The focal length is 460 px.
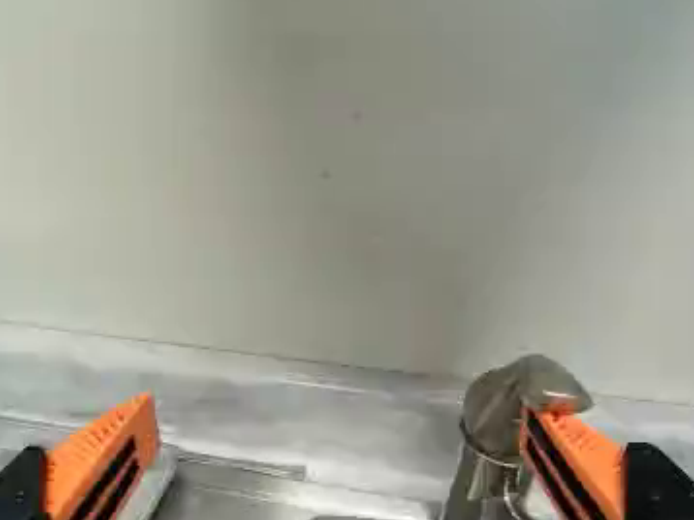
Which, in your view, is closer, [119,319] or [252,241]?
[252,241]

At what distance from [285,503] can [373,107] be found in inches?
12.55

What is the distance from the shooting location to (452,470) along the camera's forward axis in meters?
0.39

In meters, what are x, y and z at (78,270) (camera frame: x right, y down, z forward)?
(-0.227, 0.010, 0.385)

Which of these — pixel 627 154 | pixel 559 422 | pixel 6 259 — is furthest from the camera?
pixel 6 259

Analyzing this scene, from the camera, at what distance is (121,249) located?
0.37 m

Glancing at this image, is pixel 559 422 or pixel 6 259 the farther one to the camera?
pixel 6 259

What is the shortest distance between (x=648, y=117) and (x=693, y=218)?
0.07 m

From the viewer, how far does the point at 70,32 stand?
0.954 feet

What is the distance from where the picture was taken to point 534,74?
0.27 metres

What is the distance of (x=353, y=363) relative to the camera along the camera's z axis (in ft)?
1.28

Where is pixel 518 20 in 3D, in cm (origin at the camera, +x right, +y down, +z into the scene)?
(8.9, -12.4, 25.3)

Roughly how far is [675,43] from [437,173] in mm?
135

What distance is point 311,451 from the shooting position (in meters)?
0.41

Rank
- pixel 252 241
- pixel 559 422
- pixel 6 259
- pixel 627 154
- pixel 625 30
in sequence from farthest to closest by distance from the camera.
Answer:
pixel 6 259
pixel 252 241
pixel 627 154
pixel 625 30
pixel 559 422

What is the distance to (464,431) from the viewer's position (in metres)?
0.26

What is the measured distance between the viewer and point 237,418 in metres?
0.41

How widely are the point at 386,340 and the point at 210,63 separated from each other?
0.764ft

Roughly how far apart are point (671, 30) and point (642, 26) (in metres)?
0.01

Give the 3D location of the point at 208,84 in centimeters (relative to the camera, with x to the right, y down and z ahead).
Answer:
(-8.6, -10.8, 29.4)

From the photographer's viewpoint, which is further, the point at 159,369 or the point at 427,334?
the point at 159,369

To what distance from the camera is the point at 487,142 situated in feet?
0.94

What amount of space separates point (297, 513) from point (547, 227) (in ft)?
0.97
